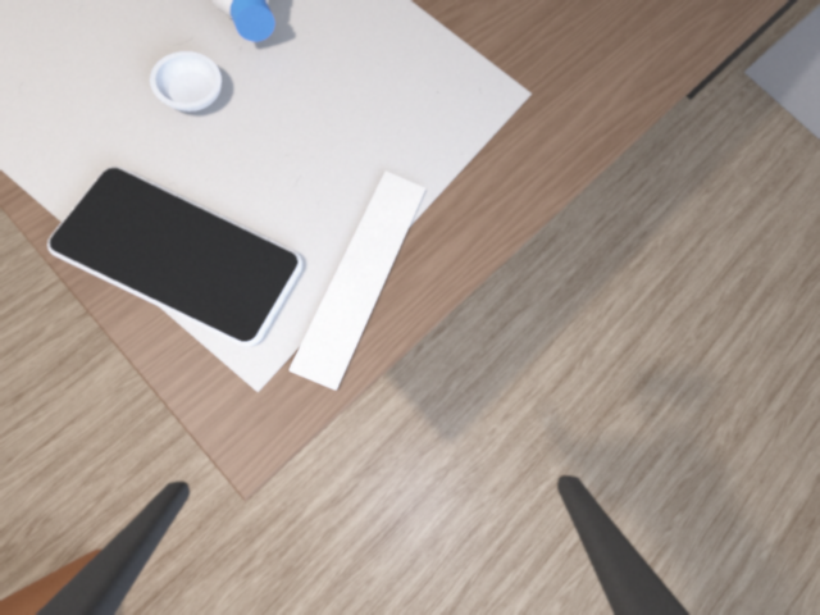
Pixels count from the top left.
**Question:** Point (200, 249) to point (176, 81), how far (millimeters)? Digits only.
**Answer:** 144

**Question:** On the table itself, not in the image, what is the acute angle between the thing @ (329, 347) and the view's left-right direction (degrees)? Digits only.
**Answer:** 68

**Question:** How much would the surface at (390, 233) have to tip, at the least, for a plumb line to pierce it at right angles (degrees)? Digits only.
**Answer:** 0

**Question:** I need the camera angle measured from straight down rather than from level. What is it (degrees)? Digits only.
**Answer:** 16

